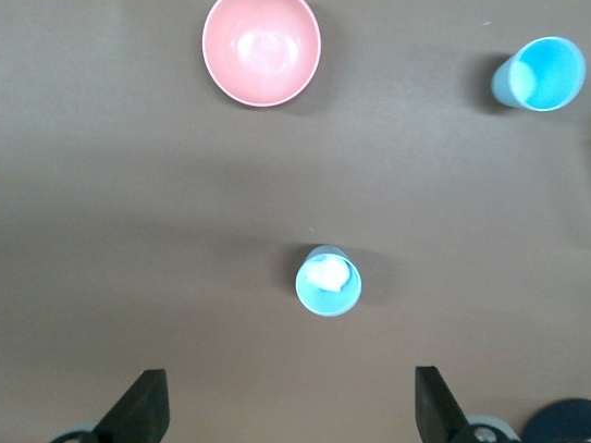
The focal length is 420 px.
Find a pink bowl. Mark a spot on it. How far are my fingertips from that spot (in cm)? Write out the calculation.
Where the fingertips would meet: pixel (292, 372), depth ≈ 16.4 cm
Pink bowl: pixel (260, 37), depth ≈ 50.8 cm
Ahead = object depth − fingertip depth = 50.8 − 16.4 = 34.4 cm
Right of the fingertips ≈ -6.1 cm
Down from the fingertips ≈ -28.0 cm
Total distance = √(ahead² + right² + down²) = √(34.4² + (-6.1)² + (-28.0)²) = 44.8 cm
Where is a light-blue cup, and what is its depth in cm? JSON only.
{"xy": [541, 78], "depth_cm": 50.9}
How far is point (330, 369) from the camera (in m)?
0.60
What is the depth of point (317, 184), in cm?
55.5
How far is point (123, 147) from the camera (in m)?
0.55
